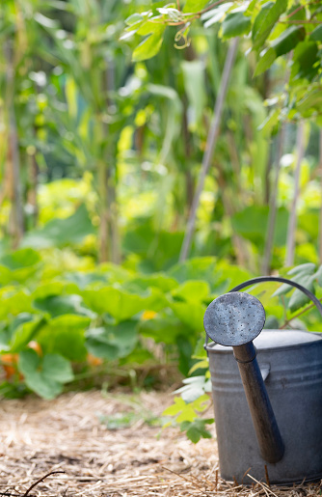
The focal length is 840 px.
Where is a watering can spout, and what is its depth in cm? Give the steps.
Pixel: (240, 336)
Opposite edges: (227, 293), (277, 461)
Size in the image = sqrt((277 - 227)^2 + (461 - 293)^2) = 175 px
Physical size: about 30.4 cm
Depth = focal length * physical size / size in the image = 840 * 30.4 / 175 = 145.9 cm
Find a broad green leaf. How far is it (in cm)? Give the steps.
Pixel: (122, 301)
Opposite edges: (84, 300), (167, 302)
Size in the image = sqrt((167 - 84)^2 + (302 - 300)^2) = 83 px
Physical size: about 23.4 cm
Depth = focal length * physical size / size in the image = 840 * 23.4 / 83 = 236.8 cm
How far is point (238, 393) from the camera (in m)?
1.584
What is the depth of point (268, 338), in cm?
159.3
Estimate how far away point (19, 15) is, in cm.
314.9
